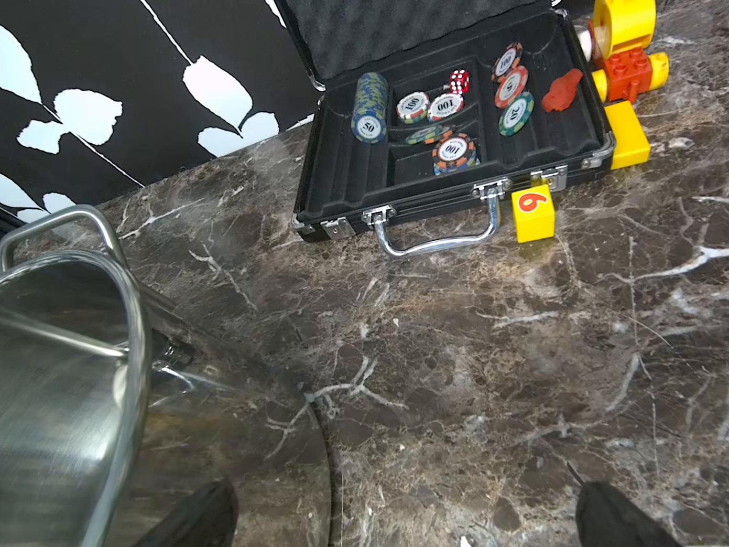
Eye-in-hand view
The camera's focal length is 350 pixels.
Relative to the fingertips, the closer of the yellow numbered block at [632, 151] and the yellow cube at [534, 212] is the yellow cube.
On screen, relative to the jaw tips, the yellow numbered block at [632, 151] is higher.
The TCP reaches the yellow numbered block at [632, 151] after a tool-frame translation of 0.175 m right, 0.059 m up and 0.226 m forward.
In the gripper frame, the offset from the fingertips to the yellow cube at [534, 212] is 0.097 m right, 0.022 m up and 0.199 m forward.
